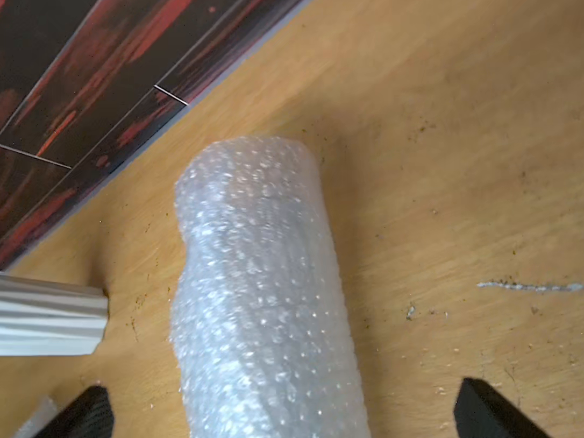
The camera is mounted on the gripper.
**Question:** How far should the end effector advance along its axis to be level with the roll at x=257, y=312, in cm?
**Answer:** 9.4 cm

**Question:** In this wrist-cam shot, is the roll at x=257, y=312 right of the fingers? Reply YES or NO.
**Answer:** NO

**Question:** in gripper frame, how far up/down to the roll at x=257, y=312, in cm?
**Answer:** down 5.9 cm

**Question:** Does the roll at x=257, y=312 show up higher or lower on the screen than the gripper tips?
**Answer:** higher

